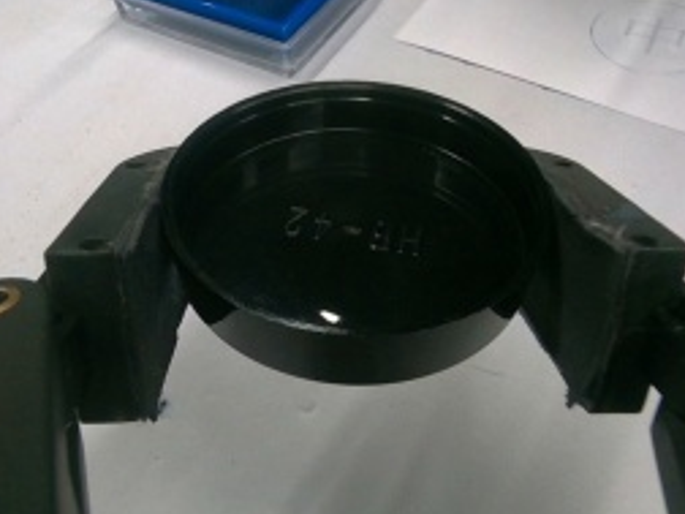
Check whether the distance from the camera to the spot at pixel 303,422 exceeds 90 millimeters.
Yes.
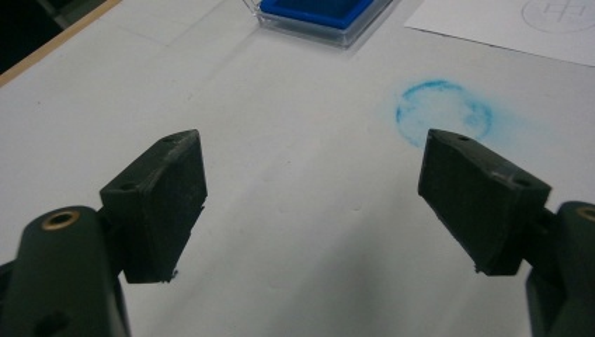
Check whether the distance from the camera to the spot at pixel 282,49 exceeds 310 millimeters.
No.
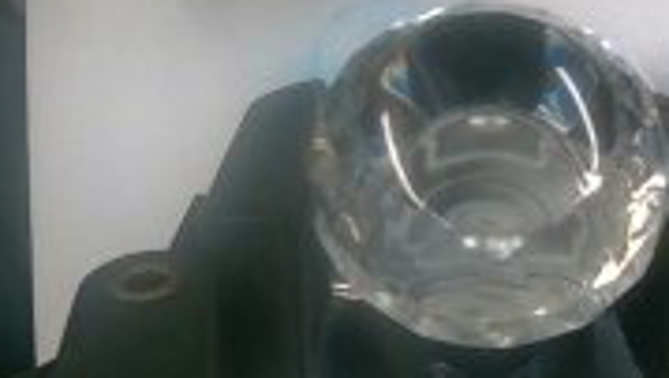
Check whether the distance from the camera to the spot at pixel 637,241 exceeds 40 millimeters.
Yes.
